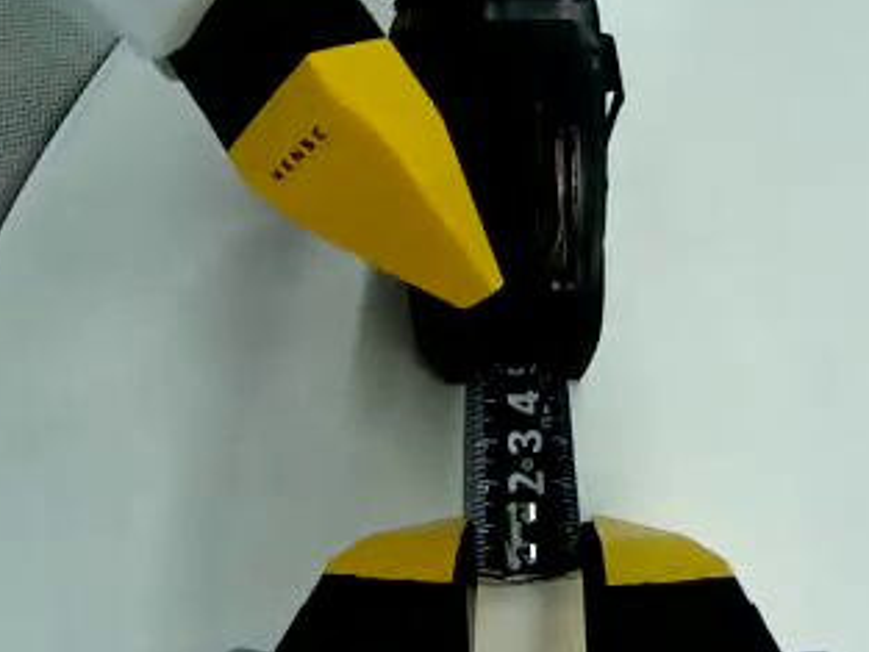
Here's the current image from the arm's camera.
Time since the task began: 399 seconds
> the blade located at (x=517, y=459), width
22 mm
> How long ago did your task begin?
399 seconds
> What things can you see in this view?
I can see a black tape measure, a yellow-and-black pointed tool or finger, my two yellow-and-black gripper fingers, a white surface and some grey textured material in the corner.
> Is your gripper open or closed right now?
It looks closed around the end of the tape, with the tape between its fingers.
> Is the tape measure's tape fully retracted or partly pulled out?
The tape is partly pulled out of its case.
